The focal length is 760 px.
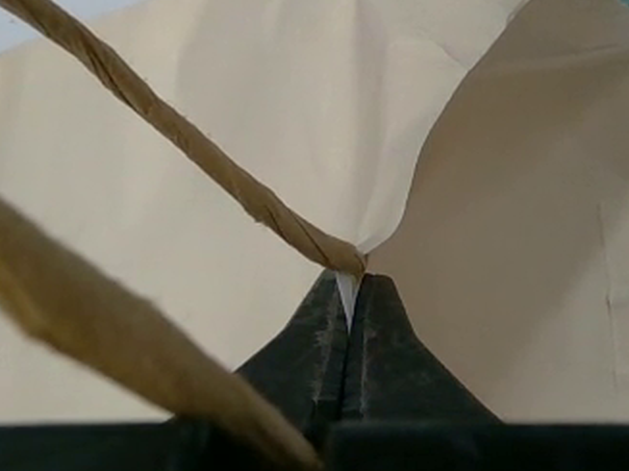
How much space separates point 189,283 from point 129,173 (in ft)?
0.251

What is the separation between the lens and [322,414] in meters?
0.082

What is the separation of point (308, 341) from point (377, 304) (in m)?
0.019

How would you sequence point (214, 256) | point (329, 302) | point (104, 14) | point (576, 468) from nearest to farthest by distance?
point (576, 468), point (329, 302), point (214, 256), point (104, 14)

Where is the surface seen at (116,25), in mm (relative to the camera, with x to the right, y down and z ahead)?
(-113, -120, 438)

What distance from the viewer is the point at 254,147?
0.335 meters

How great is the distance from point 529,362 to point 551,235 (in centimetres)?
5.0

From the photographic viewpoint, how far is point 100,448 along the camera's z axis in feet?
0.118

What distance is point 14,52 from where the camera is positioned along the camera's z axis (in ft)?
1.607

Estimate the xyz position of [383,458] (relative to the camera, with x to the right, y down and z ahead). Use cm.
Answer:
(0.3, 1.0, 3.4)

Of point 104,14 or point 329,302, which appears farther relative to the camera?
point 104,14

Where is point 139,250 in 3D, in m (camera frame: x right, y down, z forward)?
(-0.088, 0.007, 0.392)

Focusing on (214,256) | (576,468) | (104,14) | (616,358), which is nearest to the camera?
(576,468)

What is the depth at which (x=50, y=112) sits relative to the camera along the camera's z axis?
45.3 centimetres

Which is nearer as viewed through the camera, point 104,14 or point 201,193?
point 201,193

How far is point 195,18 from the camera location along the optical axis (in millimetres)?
400

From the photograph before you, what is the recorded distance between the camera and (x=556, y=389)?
11.28 inches

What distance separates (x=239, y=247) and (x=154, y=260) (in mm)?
50

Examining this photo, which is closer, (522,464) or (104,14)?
(522,464)

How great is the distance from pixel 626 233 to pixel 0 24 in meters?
0.420

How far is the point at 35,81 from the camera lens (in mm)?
468

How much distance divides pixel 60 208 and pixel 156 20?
117 mm

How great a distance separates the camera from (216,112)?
0.362m
